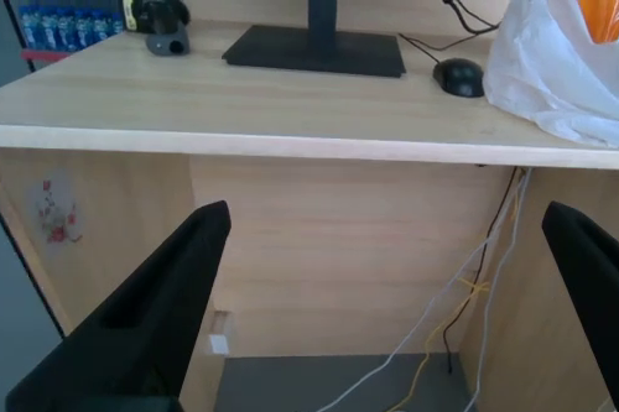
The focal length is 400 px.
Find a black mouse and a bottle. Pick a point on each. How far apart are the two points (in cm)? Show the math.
Black mouse: at (457, 73), depth ≈ 45.8 cm
Bottle: at (67, 35), depth ≈ 122.2 cm
Difference across the image ≈ 107.6 cm
Depth difference = 122.2 − 45.8 = 76.4 cm
Total distance = √(difference across the image² + depth difference²) = √(107.6² + 76.4²) = 132.0 cm
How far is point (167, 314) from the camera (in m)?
0.086
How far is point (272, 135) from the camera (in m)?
0.335
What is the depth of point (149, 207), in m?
0.633
